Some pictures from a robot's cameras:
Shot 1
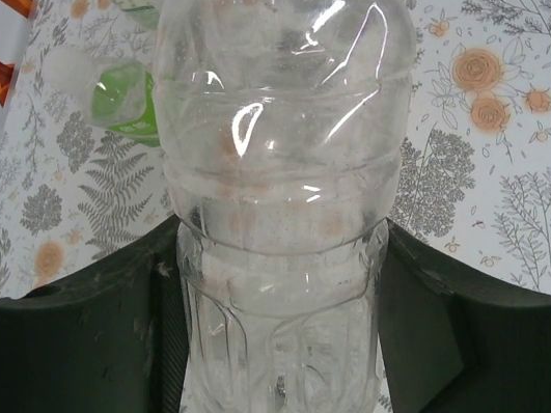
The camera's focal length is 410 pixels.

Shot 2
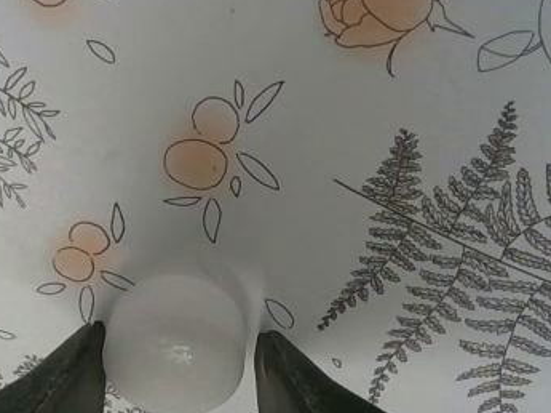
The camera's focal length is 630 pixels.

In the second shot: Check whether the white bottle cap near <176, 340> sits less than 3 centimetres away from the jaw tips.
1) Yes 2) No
1) Yes
